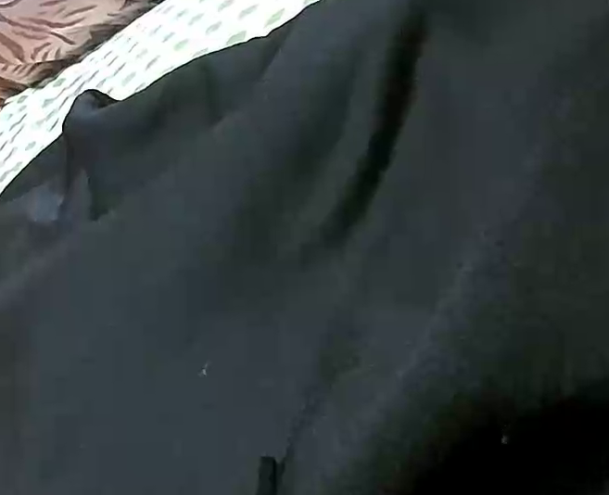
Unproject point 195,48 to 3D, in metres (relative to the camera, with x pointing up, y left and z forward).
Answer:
(0.128, 0.068, 0.344)

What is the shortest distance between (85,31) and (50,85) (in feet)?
0.278

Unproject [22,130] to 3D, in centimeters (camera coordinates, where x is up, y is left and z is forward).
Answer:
(13.8, 30.5, 56.4)

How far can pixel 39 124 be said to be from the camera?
0.524 metres

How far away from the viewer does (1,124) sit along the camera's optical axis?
24.67 inches

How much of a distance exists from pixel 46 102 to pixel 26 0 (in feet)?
0.387

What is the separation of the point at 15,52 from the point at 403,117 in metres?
0.559

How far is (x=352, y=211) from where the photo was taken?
0.158 meters

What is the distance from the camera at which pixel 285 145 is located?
17.4 cm

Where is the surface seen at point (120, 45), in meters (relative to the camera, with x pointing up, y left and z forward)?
(0.186, 0.163, 0.474)

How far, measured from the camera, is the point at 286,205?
0.556ft

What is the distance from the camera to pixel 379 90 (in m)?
0.161

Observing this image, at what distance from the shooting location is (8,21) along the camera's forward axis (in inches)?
19.76

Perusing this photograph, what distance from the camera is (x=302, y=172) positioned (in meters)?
0.170

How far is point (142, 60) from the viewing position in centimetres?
40.4
